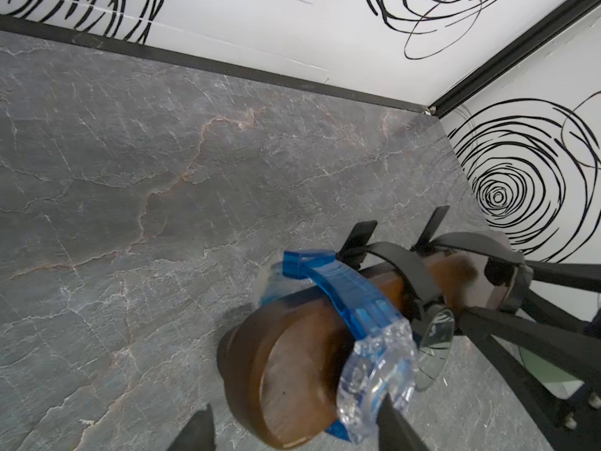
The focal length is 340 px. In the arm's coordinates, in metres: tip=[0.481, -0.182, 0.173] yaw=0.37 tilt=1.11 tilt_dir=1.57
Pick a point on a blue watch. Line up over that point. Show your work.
Blue watch: pixel (377, 375)
Spot straight below the gripper: (264, 425)
Offset right in the picture ≈ 0.034 m
Offset up in the picture ≈ 0.015 m
Picture right, in the arm's axes = (cos(yaw), sin(yaw)) = (cos(0.37), sin(0.37)) = (0.932, 0.362)
Picture up, in the arm's axes = (-sin(yaw), cos(yaw)) = (-0.362, 0.932)
Move = offset right · picture right + offset up · picture up = 0.034 · (0.932, 0.362) + 0.015 · (-0.362, 0.932) = (0.026, 0.026) m
New position = tip + move = (0.481, -0.182) + (0.026, 0.026) = (0.507, -0.156) m
Length of the move = √(0.026² + 0.026²) = 0.037 m
Lined up already (within 0.02 m)? 0.037 ≥ 0.02, so no
